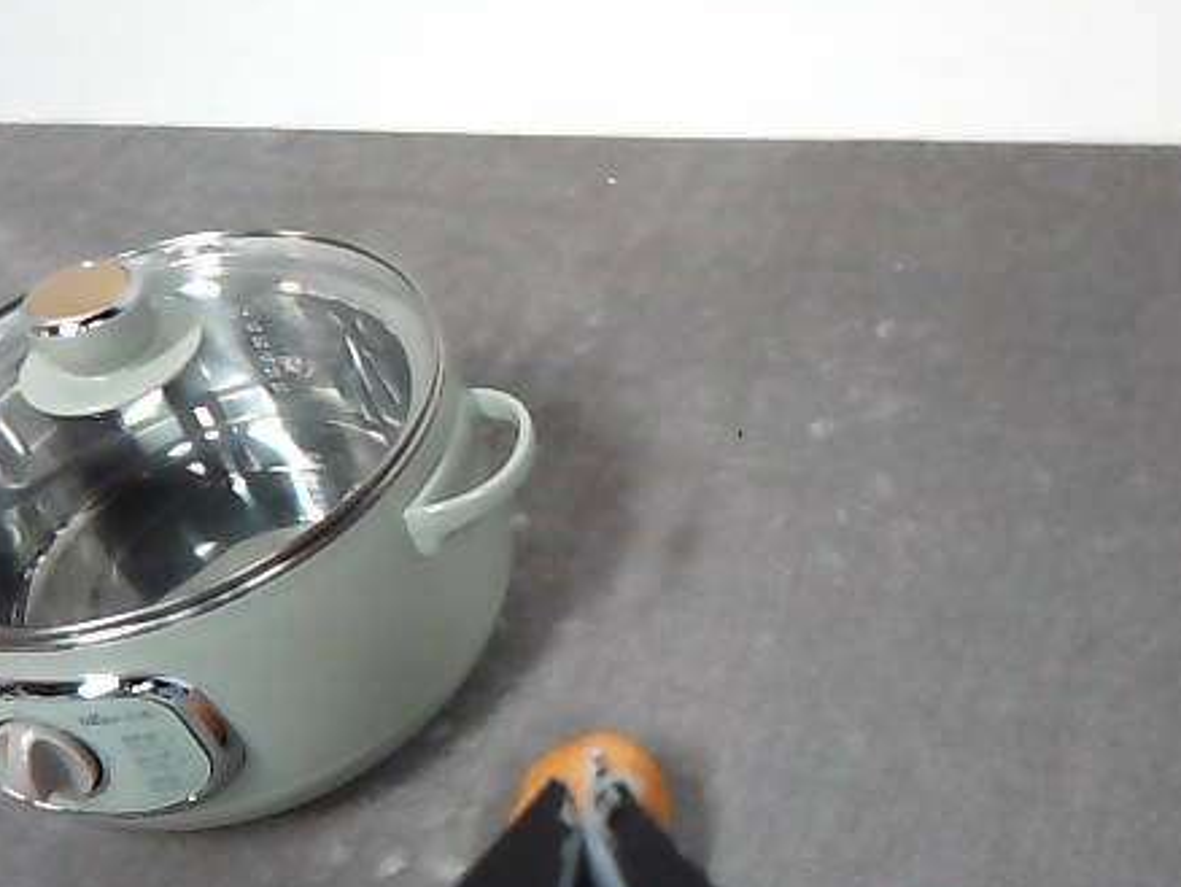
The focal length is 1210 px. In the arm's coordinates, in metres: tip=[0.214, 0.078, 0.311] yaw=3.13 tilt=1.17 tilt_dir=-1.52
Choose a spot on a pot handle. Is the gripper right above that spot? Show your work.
Pot handle: at (440, 518)
Where the gripper would land: below the image
Offset right in the image ≈ -0.080 m
Offset up in the image ≈ 0.250 m
Image right, in the arm's axes = (cos(yaw), sin(yaw)) = (cos(3.13), sin(3.13)) = (-1.000, 0.012)
Image up, in the arm's axes = (-sin(yaw), cos(yaw)) = (-0.012, -1.000)
Move = offset right * image right + offset up * image up = -0.080 * (-1.000, 0.012) + 0.250 * (-0.012, -1.000) = (0.077, -0.251) m
New position = tip + move = (0.214, 0.078) + (0.077, -0.251) = (0.291, -0.173) m
Distance to move = sqrt(0.077^2 + (-0.251)^2) = 0.263 m
Lined up (within 0.02 m)? 0.263 >= 0.02, so no
